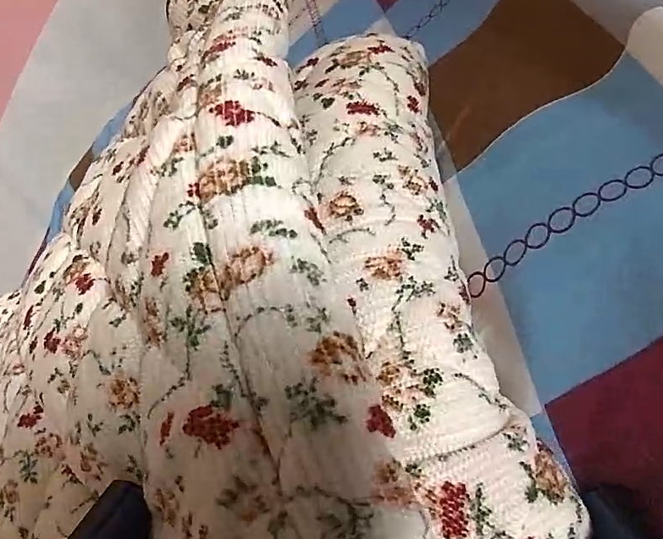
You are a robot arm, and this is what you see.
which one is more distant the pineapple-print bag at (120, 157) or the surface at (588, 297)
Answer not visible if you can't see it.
not visible
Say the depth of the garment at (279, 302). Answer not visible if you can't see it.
0.086 meters
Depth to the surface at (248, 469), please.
0.078 meters
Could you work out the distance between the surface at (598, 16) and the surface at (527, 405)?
0.124 meters
